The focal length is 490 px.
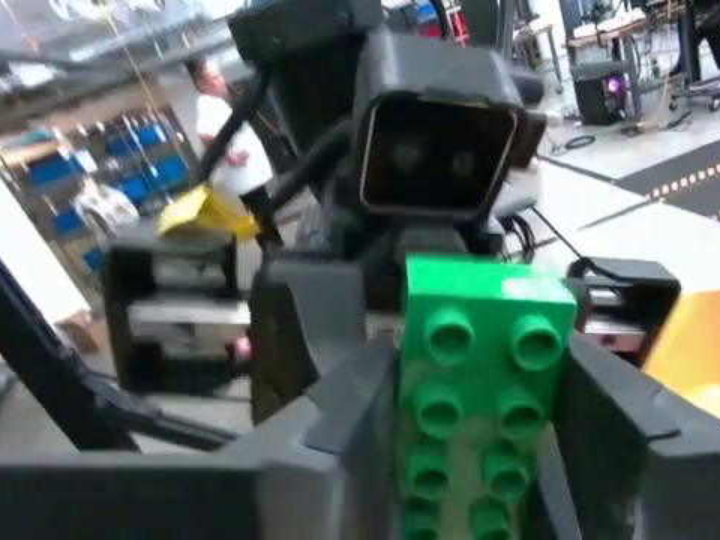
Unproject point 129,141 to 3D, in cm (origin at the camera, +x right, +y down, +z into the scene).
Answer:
(-210.7, -118.4, 470.3)

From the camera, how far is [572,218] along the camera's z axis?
3.132 meters

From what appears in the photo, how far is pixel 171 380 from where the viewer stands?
0.534 feet

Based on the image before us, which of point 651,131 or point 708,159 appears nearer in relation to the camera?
point 708,159

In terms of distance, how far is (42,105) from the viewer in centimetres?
452.0

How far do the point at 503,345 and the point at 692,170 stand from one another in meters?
3.840

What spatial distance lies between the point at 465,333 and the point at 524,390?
17 millimetres

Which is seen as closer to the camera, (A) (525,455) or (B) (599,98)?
(A) (525,455)

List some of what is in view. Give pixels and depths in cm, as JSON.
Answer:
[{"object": "green block", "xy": [483, 374], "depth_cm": 8.5}]

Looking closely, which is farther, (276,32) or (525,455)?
(276,32)

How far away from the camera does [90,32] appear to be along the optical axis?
14.492 ft

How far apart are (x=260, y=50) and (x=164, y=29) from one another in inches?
198.46

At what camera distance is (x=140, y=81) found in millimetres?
4599

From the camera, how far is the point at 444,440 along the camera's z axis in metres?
0.090

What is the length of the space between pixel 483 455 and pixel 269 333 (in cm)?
7.4

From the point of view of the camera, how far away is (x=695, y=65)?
169.16 inches

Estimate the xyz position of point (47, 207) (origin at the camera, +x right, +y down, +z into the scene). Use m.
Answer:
(-2.677, -0.536, 4.450)

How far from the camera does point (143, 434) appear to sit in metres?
0.502
